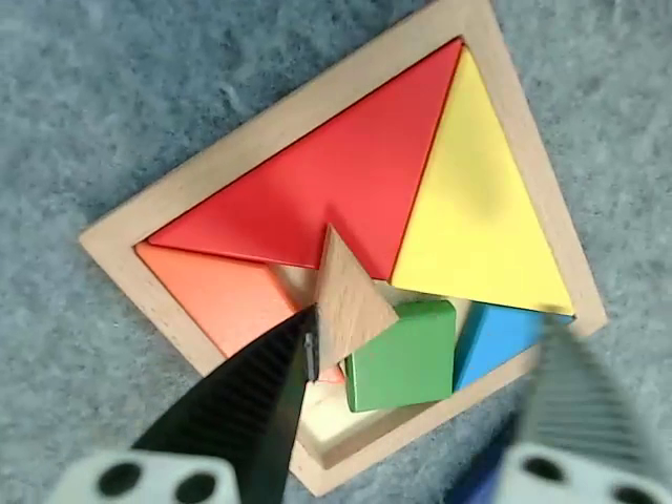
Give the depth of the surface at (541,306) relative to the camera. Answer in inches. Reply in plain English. The distance between the lens and the surface at (541,306) is 6.5 in.
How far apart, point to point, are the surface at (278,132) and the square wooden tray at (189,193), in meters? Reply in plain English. The estimated distance from the square wooden tray at (189,193) to the surface at (278,132) is 0.028 m.
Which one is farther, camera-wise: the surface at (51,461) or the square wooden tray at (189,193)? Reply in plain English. Out of the surface at (51,461) and the square wooden tray at (189,193), the one further from the camera is the surface at (51,461).
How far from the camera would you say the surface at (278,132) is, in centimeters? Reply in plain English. The z-distance from the camera to the surface at (278,132) is 12.4 cm.
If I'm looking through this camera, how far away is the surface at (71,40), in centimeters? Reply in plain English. In camera coordinates, the surface at (71,40) has a depth of 11.3 cm.
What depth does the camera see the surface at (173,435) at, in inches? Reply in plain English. From where the picture was taken, the surface at (173,435) is about 3.3 in away.
